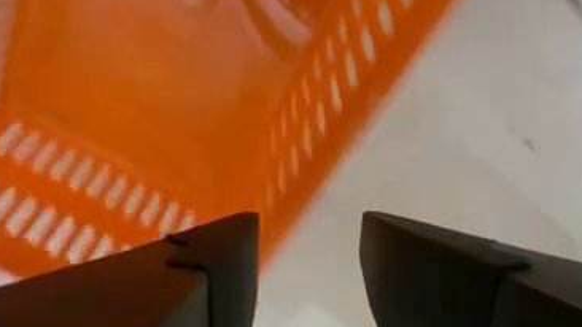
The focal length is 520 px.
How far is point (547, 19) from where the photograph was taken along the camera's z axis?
0.151 meters

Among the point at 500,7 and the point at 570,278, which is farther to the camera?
the point at 500,7

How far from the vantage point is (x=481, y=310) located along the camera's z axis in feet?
0.211

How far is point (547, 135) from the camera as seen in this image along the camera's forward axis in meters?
0.170

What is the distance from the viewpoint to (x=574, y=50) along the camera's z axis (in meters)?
0.155

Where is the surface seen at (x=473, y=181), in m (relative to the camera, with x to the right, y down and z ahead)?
(0.063, 0.006, 0.184)

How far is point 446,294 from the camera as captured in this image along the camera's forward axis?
7.2cm

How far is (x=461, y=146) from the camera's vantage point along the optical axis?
0.177 metres

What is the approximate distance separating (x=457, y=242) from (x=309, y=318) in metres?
0.170

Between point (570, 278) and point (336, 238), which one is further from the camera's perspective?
point (336, 238)

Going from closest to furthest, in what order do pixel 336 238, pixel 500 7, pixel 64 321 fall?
pixel 64 321, pixel 500 7, pixel 336 238

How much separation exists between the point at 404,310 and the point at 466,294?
1.8cm

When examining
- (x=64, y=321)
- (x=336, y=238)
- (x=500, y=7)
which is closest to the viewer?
(x=64, y=321)

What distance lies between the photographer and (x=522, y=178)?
0.590ft

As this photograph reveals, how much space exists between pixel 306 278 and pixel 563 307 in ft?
0.587

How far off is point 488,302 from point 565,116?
0.409 feet

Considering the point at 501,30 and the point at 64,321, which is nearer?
the point at 64,321

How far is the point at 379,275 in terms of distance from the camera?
96 mm

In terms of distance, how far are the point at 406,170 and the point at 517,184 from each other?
0.038 metres

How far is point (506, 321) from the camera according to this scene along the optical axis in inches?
2.34

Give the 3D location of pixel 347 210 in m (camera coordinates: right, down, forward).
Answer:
(0.021, 0.018, 0.200)

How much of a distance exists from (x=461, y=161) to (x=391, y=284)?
102mm

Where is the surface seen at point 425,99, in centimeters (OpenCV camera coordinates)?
(4.4, -2.1, 17.0)
